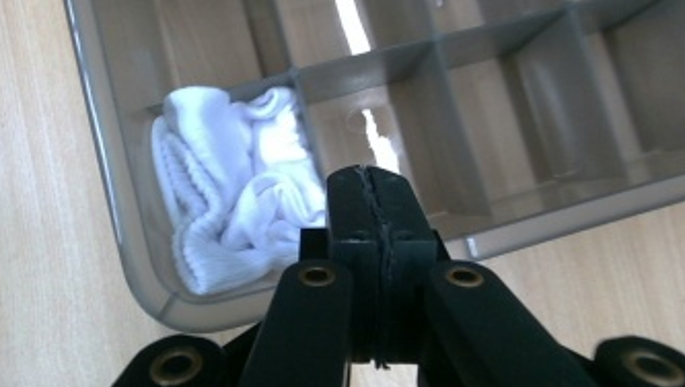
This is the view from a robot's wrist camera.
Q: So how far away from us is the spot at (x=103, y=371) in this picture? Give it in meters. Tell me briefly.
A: The distance from the camera to the spot at (x=103, y=371) is 0.205 m.
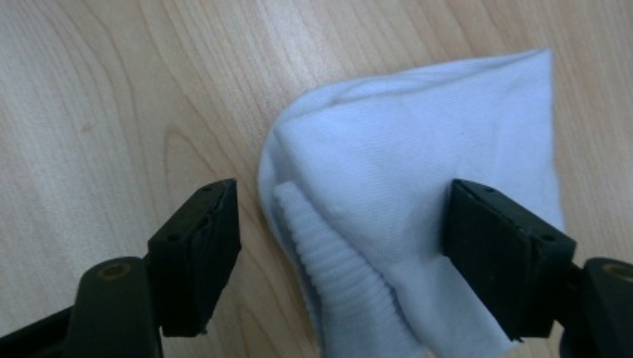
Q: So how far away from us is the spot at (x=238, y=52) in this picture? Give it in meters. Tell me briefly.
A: The distance from the camera to the spot at (x=238, y=52) is 0.115 m.
